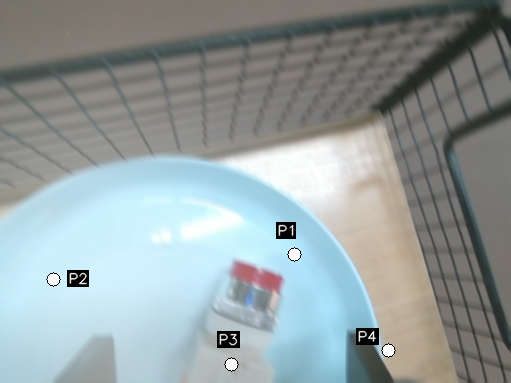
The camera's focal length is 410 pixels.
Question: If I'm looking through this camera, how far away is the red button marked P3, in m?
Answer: 0.182 m

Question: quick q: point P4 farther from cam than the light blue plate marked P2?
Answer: yep

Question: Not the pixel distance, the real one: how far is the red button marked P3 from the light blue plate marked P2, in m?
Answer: 0.094 m

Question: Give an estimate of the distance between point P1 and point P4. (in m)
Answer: 0.090 m

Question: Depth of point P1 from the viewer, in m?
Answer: 0.216 m

